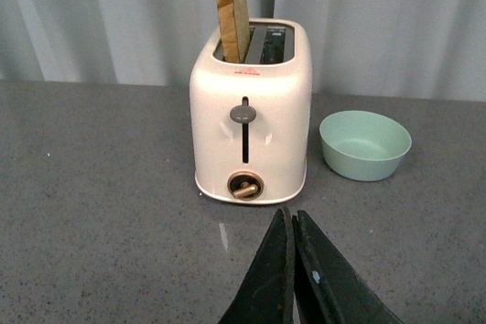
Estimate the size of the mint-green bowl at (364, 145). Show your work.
Physical size: about 11.4 cm
Endpoints: (322, 145), (410, 145)
Size in the image = 410 - 322 = 88 px
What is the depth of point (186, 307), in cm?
32.3
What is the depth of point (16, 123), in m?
0.595
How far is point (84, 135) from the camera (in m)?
0.561
